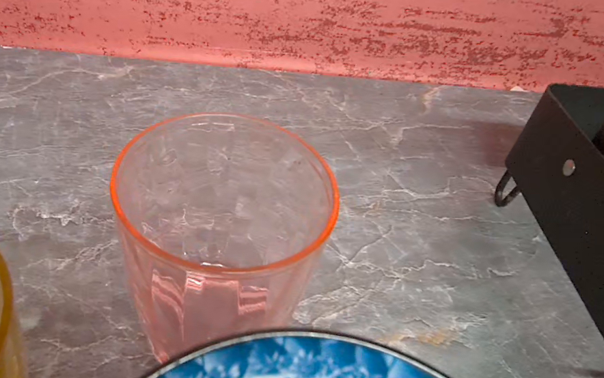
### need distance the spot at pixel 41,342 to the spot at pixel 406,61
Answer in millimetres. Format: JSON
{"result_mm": 397}

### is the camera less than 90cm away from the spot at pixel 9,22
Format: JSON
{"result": true}

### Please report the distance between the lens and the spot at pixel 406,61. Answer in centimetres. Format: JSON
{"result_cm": 47.6}

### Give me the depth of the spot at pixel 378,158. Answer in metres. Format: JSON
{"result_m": 0.356}

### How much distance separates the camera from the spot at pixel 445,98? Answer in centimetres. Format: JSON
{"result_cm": 43.8}

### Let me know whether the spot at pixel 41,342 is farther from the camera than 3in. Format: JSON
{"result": true}

